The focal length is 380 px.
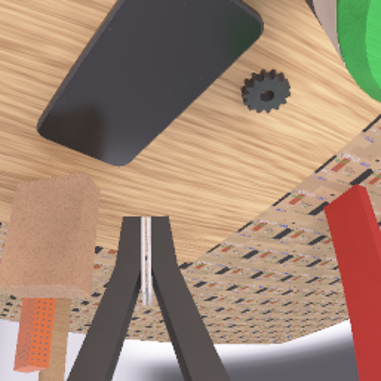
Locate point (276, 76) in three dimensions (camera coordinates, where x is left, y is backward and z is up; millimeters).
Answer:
(-52, -214, 66)

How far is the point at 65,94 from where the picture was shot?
21.1cm

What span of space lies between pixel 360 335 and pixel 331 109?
1599 millimetres

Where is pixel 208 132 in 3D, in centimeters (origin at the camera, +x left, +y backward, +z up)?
(-1.3, -26.3, 4.0)

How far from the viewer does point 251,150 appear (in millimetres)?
284

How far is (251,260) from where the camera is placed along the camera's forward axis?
2.440 metres

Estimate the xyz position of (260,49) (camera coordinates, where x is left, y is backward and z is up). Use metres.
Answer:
(-0.042, -0.205, 0.079)

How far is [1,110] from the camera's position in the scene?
0.749 ft

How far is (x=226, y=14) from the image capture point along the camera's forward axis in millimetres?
175

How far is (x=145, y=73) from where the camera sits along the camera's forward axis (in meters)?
0.204

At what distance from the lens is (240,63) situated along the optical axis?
0.213 meters

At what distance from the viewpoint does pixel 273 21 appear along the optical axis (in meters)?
0.189

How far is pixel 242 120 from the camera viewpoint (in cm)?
25.5
